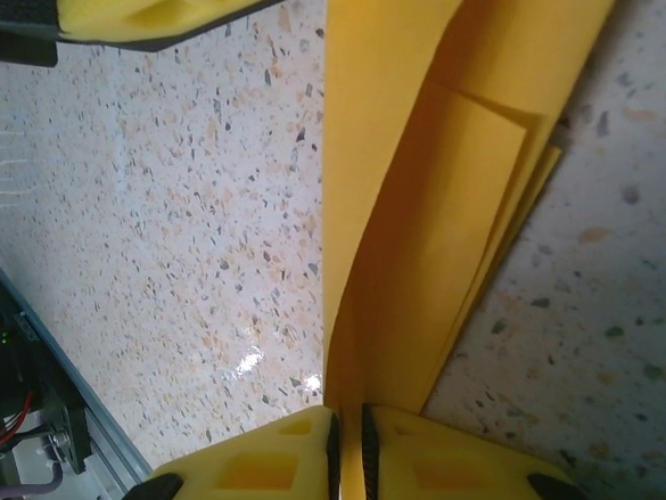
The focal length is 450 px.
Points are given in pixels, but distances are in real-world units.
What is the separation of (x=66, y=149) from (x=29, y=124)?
0.052 metres

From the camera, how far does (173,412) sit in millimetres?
179

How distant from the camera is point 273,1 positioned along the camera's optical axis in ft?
0.260

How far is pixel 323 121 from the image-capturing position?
0.266 feet

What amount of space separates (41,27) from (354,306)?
6.7 centimetres

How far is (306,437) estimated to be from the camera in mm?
73

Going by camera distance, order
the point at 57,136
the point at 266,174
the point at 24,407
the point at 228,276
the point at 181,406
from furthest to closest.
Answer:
the point at 24,407 > the point at 57,136 > the point at 181,406 > the point at 228,276 > the point at 266,174

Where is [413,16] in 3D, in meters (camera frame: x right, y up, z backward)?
(0.011, 0.033, -0.063)

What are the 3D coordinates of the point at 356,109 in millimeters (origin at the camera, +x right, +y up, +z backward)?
(4, 23, -75)

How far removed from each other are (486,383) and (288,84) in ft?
0.225

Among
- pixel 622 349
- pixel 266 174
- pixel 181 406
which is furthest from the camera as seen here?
pixel 181 406

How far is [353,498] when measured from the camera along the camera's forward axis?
0.313 feet

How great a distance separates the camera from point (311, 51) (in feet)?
0.280

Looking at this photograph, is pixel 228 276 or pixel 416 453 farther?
pixel 228 276

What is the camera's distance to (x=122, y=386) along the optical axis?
8.71 inches

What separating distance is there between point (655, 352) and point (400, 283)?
39 mm

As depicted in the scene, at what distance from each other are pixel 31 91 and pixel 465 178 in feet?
0.746

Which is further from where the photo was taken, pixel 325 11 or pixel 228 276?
pixel 228 276

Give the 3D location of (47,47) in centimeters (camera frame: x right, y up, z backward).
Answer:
(-5.2, 3.7, -8.3)

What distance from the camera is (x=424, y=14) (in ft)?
0.203

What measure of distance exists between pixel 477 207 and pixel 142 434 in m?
0.211

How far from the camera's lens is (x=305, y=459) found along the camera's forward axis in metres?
0.066

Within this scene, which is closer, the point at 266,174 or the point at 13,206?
the point at 266,174
